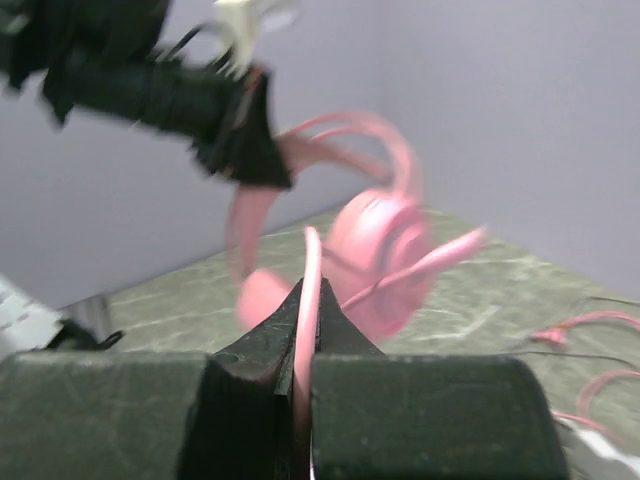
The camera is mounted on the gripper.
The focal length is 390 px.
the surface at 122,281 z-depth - 77cm
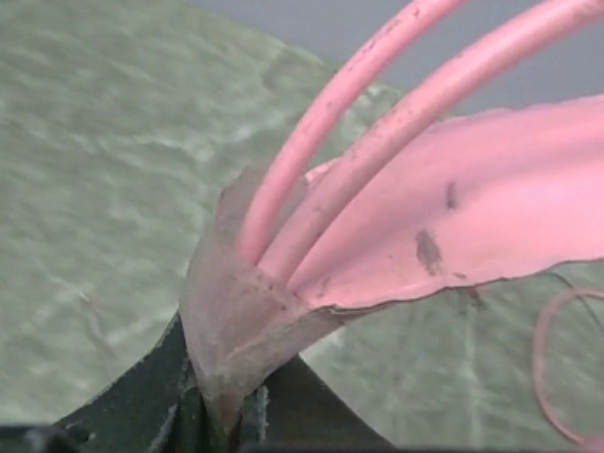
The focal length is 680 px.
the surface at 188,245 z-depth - 52cm
